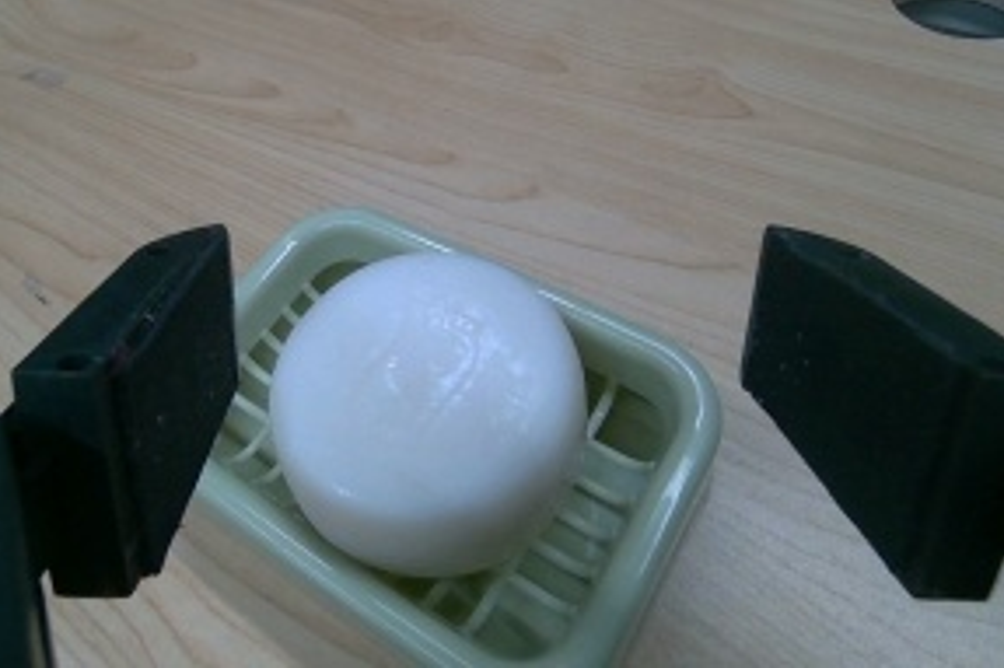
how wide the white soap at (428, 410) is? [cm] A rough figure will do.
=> About 7 centimeters.
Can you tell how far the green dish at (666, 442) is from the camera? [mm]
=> About 160 millimeters.
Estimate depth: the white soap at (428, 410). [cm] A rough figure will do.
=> About 15 centimeters.
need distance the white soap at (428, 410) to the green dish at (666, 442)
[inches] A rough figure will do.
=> About 2 inches.
